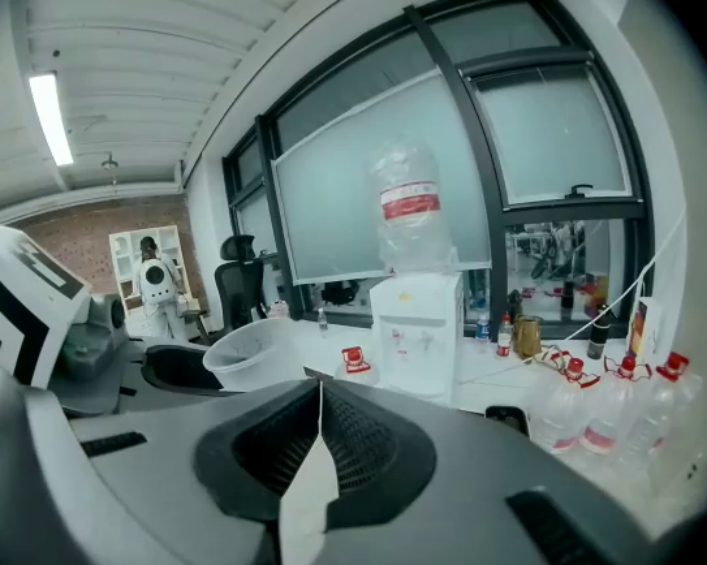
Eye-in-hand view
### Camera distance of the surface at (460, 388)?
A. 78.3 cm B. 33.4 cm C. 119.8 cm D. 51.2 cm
A

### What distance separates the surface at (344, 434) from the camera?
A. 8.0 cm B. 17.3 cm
A

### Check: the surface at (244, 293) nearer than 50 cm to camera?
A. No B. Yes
A

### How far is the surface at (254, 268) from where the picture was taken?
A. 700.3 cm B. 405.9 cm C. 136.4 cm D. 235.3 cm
C

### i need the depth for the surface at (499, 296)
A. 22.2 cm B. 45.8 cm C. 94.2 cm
C

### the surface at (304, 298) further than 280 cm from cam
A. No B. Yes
A

